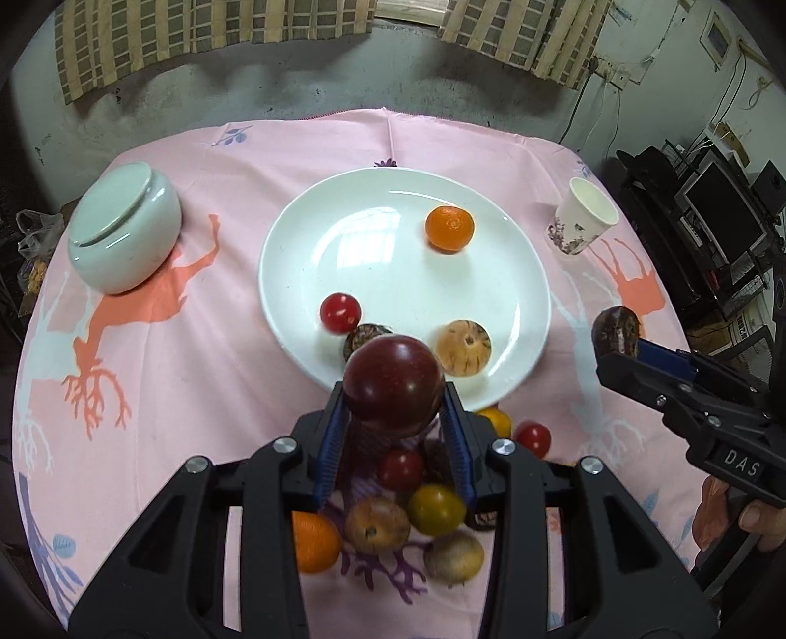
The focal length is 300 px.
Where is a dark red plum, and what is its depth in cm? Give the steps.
Position in the image: (393, 381)
Edges: (343, 373), (442, 398)
Size in pixels = sqrt((442 - 343)^2 + (398 - 373)^2) = 102 px
Actual size ≈ 3.7 cm
Depth = focal length * actual size / size in pixels = 300 * 3.7 / 102 = 10.9 cm
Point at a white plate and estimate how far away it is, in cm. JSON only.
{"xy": [393, 217], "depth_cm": 29.9}
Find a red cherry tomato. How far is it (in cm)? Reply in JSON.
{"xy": [340, 312], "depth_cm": 21.2}
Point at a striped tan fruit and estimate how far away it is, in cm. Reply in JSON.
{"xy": [464, 347], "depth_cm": 20.6}
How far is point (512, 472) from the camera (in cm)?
6.5
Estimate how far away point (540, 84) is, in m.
0.690
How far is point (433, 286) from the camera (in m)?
0.271
